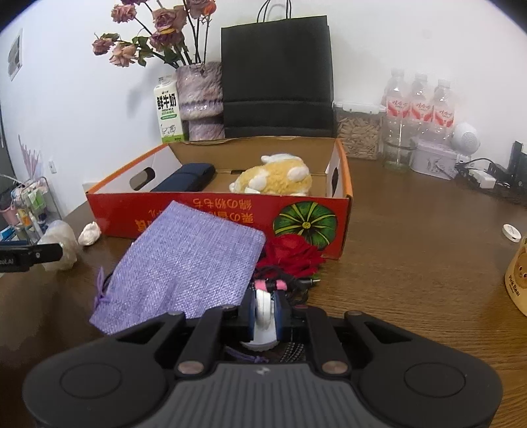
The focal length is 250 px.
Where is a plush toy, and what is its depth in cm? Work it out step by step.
Position in the image: (282, 174)
Edges: (243, 172), (310, 175)
Size in pixels = √((310 - 243)² + (175 - 172)²) = 67 px
True size ≈ 8.7 cm
Depth = focal length × true size / size in pixels = 250 × 8.7 / 67 = 32.5 cm
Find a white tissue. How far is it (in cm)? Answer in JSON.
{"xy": [90, 233], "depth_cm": 28.8}
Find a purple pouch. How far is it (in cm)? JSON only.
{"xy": [194, 260], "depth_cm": 18.5}
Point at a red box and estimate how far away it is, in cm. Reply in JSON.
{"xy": [123, 204], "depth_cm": 25.6}
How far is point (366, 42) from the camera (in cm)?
41.3
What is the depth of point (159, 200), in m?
0.240
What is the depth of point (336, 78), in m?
0.497
